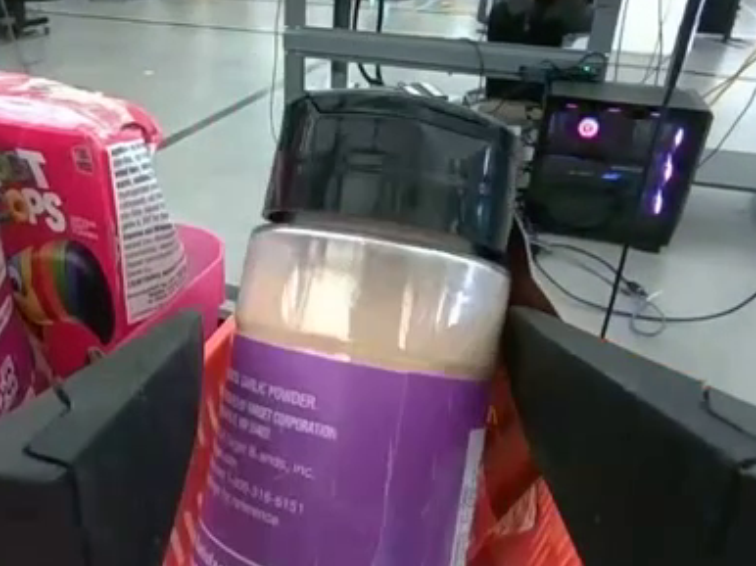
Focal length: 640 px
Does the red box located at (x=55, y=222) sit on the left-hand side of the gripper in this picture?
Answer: Yes
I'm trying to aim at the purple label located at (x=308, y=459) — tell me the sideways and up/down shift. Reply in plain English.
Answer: Jog 8 mm to the left and 8 mm down.
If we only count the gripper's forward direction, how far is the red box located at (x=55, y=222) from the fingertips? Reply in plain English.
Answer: The red box located at (x=55, y=222): 74 mm.
